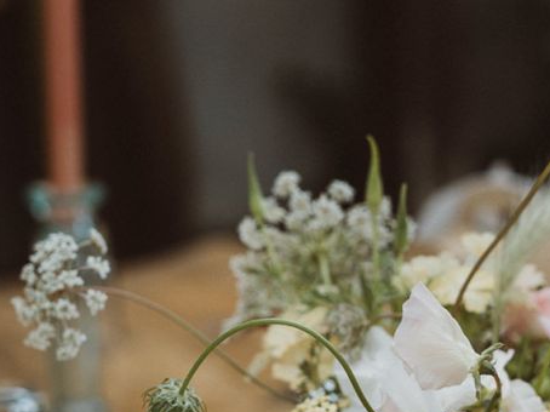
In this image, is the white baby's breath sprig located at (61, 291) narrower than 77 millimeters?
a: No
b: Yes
b
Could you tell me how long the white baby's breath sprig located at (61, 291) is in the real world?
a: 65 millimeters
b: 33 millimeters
a
